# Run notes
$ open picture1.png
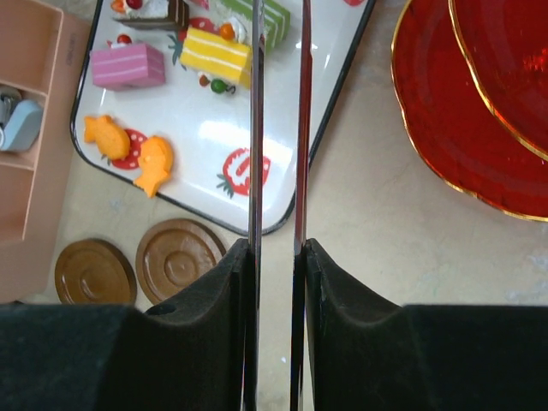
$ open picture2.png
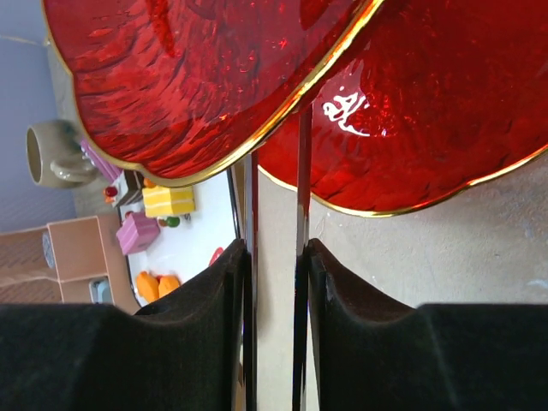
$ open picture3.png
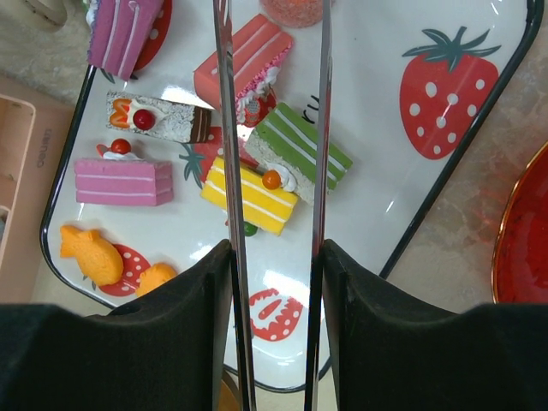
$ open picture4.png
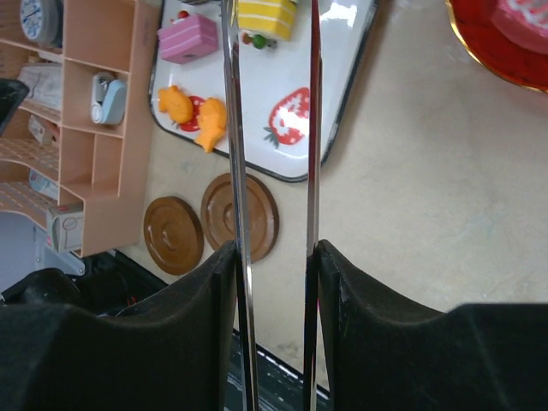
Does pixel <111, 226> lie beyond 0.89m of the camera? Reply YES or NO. NO
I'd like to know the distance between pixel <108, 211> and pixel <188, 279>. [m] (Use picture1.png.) 0.126m
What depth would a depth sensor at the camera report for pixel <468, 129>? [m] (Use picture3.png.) 0.221m
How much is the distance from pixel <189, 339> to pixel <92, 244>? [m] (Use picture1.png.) 0.391m
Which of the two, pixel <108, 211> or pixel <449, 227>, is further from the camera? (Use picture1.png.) pixel <108, 211>
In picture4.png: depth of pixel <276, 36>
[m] 0.321m
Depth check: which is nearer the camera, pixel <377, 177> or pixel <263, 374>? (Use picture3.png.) pixel <377, 177>
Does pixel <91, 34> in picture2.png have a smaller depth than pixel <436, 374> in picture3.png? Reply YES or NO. NO
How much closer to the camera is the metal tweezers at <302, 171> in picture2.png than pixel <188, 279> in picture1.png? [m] 0.234m
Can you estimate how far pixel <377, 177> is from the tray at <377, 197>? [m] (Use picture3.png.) 0.015m
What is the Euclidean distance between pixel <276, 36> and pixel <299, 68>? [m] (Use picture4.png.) 0.037m
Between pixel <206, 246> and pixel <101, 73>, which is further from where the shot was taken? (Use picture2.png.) pixel <206, 246>
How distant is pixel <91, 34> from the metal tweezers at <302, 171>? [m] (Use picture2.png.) 0.105m
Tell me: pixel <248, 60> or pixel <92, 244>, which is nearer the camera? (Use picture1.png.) pixel <248, 60>
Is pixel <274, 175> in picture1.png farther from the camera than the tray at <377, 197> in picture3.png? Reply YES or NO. YES
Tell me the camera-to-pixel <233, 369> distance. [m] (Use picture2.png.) 0.093m
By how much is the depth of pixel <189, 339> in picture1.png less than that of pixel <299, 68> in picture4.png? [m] 0.284m
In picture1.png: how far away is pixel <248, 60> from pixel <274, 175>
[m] 0.106m
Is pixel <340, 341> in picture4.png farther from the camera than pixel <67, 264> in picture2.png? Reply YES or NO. NO
